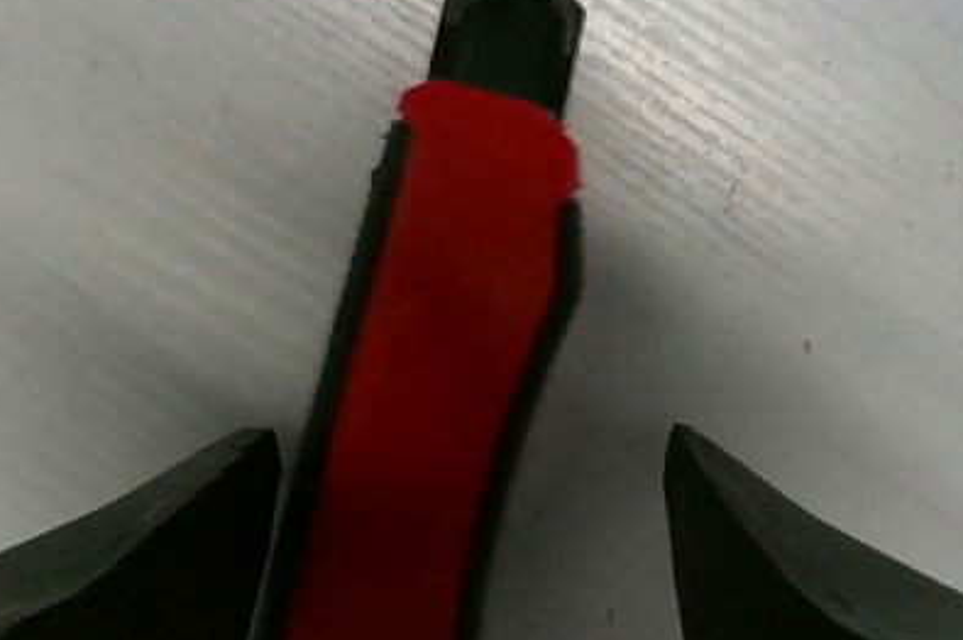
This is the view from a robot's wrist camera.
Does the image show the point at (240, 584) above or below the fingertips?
below
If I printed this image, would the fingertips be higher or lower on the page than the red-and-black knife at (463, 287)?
lower
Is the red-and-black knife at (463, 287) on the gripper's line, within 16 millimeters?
no
